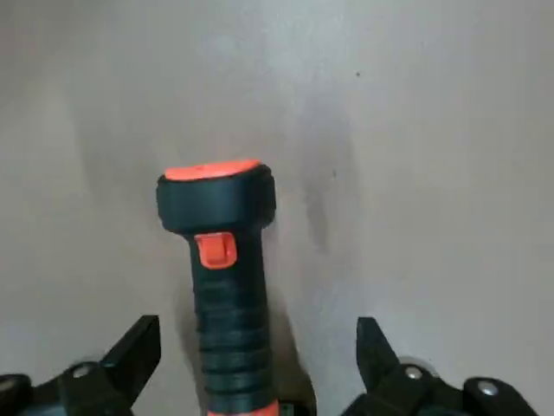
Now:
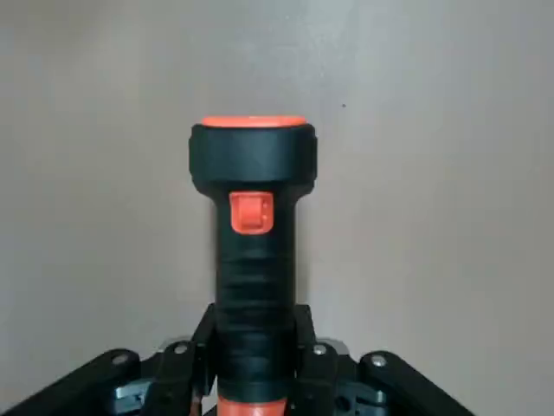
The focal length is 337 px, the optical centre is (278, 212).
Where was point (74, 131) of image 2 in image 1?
[52, 192]
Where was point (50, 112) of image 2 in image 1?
[20, 178]
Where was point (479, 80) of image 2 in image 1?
out of view
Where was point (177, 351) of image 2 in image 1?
on the gripper
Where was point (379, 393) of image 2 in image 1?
on the gripper
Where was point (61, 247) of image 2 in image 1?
[71, 331]
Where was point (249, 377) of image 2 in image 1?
moved
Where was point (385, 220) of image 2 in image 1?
[450, 196]
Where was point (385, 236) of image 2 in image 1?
[455, 216]
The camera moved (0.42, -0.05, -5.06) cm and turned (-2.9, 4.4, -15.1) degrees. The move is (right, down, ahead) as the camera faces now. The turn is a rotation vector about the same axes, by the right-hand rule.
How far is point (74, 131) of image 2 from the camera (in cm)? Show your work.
In image 1: (52, 192)
Lens distortion: small
Without the rotation = (52, 192) rotated by (2.9, -4.4, 15.1) degrees = (27, 108)
Parallax in x = 27 − 74 = -47 px
Pixels from centre = 27 − 278 = -251 px
Depth = (focal length × move right − pixels from centre × move ahead) ÷ parallax = (337 × 0.42 − (-251) × (-5.06)) ÷ (-47) = (141.54 − 1270.06) ÷ (-47) = -1128.52 ÷ (-47) = 24.0 cm
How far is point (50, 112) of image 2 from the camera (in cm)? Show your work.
In image 1: (20, 178)
Lens distortion: small
Without the rotation = (20, 178) rotated by (2.9, -4.4, 15.1) degrees = (-5, 83)
Parallax in x = -5 − 50 = -55 px
Pixels from centre = -5 − 278 = -283 px
Depth = (focal length × move right − pixels from centre × move ahead) ÷ parallax = (337 × 0.42 − (-283) × (-5.06)) ÷ (-55) = (141.54 − 1431.98) ÷ (-55) = -1290.44 ÷ (-55) = 23.5 cm
